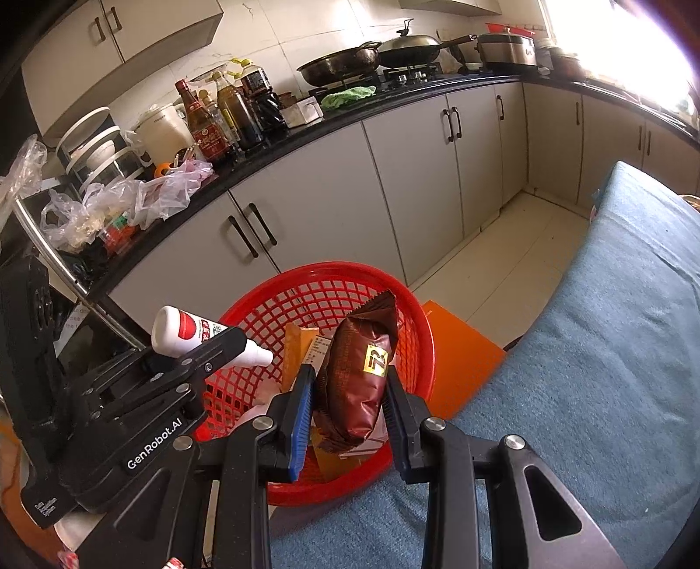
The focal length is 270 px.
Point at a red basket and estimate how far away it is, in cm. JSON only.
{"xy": [312, 295], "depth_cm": 26.8}
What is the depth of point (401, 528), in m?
0.098
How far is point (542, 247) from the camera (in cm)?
102.9
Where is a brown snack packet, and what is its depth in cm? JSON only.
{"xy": [351, 380], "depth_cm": 9.8}
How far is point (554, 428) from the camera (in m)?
0.102
